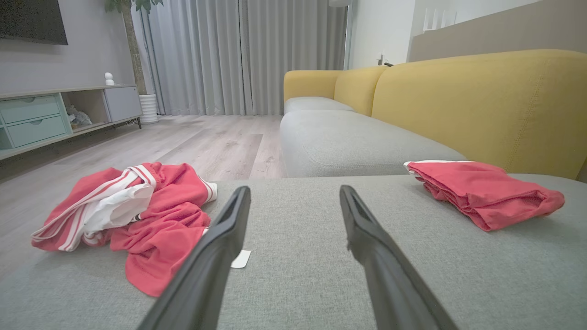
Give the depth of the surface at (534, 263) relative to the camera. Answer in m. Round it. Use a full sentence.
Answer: Judging by eye, the surface at (534, 263) is 0.2 meters from the camera.
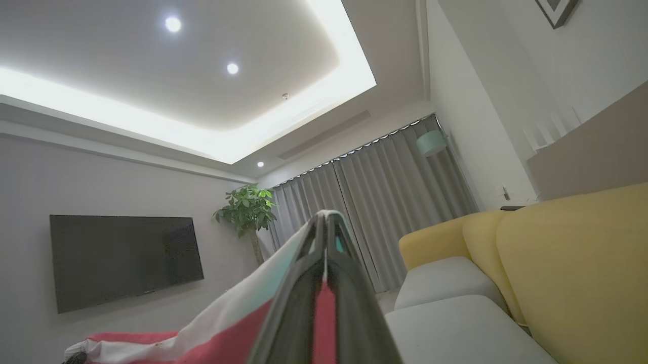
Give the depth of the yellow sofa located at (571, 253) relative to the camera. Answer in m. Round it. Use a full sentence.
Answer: Judging by eye, the yellow sofa located at (571, 253) is 0.5 meters from the camera.
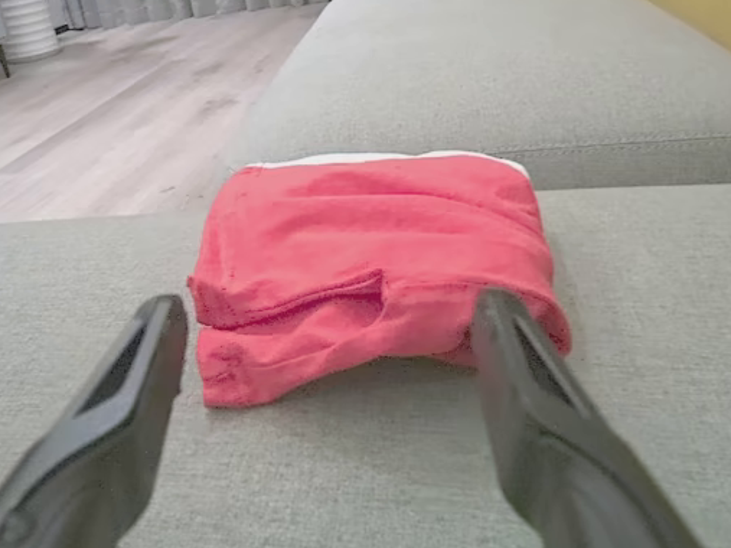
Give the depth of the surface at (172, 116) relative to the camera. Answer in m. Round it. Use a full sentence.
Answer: Judging by eye, the surface at (172, 116) is 2.1 meters from the camera.
